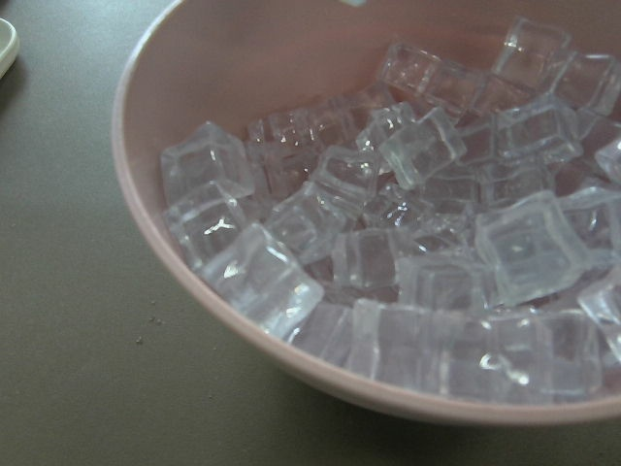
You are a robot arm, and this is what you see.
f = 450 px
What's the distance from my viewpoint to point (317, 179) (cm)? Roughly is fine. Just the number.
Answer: 20
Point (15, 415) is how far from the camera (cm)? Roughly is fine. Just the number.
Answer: 18
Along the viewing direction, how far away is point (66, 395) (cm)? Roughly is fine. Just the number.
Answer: 18
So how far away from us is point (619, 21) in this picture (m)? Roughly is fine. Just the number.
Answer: 0.19
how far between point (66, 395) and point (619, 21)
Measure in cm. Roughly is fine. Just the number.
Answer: 28
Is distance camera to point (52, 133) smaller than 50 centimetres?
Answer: Yep.
